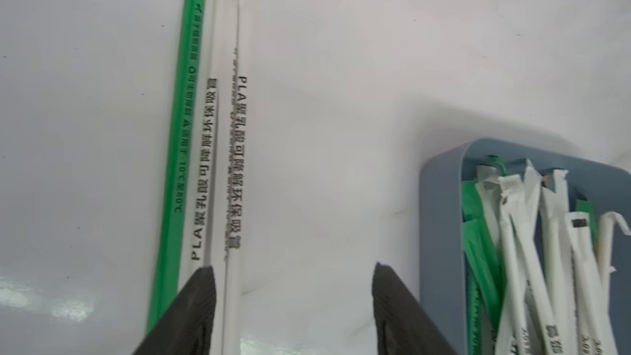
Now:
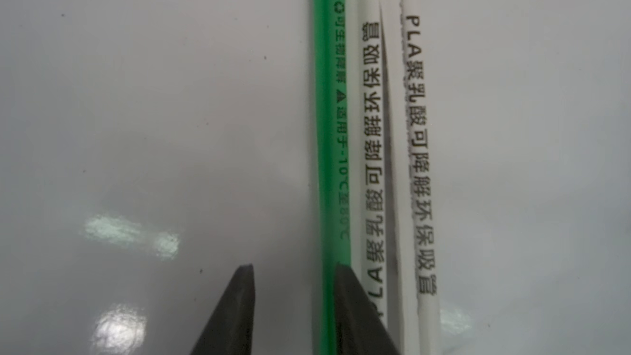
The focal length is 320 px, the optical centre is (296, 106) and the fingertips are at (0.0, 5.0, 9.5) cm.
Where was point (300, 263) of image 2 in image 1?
[146, 226]
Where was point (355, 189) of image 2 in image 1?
[190, 179]
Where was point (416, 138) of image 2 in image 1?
[236, 150]
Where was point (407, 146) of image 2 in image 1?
[228, 154]
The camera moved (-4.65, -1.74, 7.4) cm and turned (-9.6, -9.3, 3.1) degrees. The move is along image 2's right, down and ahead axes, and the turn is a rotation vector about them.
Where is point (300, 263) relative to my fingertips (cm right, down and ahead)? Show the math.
Same point in image 1: (146, 226)
Lens distortion: small
Without the rotation = (146, 226) rotated by (9.6, 9.3, -3.1) degrees = (215, 169)
Parallax in y = 169 - 263 = -94 px
Pixels from centre = 169 - 106 = 63 px
Depth = (focal length × move down - pixels from centre × move ahead) / parallax = (320 × (-1.74) - 63 × 7.4) / (-94) = (-556.8 - 466.2) / (-94) = -1023 / (-94) = 10.9 cm
Right of the camera ≈ 0.1 cm
Down from the camera ≈ 5.0 cm
Offset = (right, down, depth) - fingertips = (0.1, 5.0, 10.9) - (0.0, 5.0, 9.5) = (0.1, 0.0, 1.4) cm
Would the fingertips close on that exact spot? maybe
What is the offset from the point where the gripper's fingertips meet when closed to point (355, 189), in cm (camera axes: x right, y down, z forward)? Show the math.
Same point in image 1: (190, 179)
Lens distortion: small
Without the rotation = (190, 179) rotated by (9.6, 9.3, -3.1) degrees = (249, 126)
Parallax in x = 249 - 355 = -106 px
Pixels from centre = 249 - 296 = -47 px
Depth = (focal length × move right - pixels from centre × move ahead) / parallax = (320 × (-4.65) - (-47) × 7.4) / (-106) = (-1488 - (-347.8)) / (-106) = -1140.2 / (-106) = 10.8 cm
Right of the camera ≈ 2.0 cm
Down from the camera ≈ 2.6 cm
Offset = (right, down, depth) - fingertips = (2.0, 2.6, 10.8) - (0.0, 5.0, 9.5) = (2.0, -2.4, 1.3) cm
Would the fingertips close on that exact spot? no
